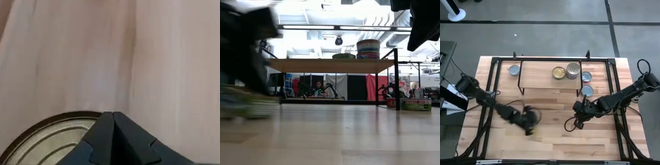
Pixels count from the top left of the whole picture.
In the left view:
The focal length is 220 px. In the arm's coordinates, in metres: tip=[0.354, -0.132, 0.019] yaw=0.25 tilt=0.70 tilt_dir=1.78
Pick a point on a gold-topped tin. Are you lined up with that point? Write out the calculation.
Gold-topped tin: pixel (46, 147)
Spot straight below the gripper: (109, 131)
Gap right in the image ≈ -0.038 m
Gap up in the image ≈ -0.010 m
Image right, in the arm's axes = (cos(yaw), sin(yaw)) = (cos(0.25), sin(0.25)) = (0.969, 0.247)
Image up, in the arm's axes = (-sin(yaw), cos(yaw)) = (-0.247, 0.969)
Move = gap right × image right + gap up × image up = -0.038 × (0.969, 0.247) + (-0.010) × (-0.247, 0.969) = (-0.034, -0.019) m
New position = tip + move = (0.354, -0.132) + (-0.034, -0.019) = (0.320, -0.151) m
Length of the move = √((-0.034)² + (-0.019)²) = 0.039 m
Lined up (within 0.02 m)? 0.039 ≥ 0.02, so no
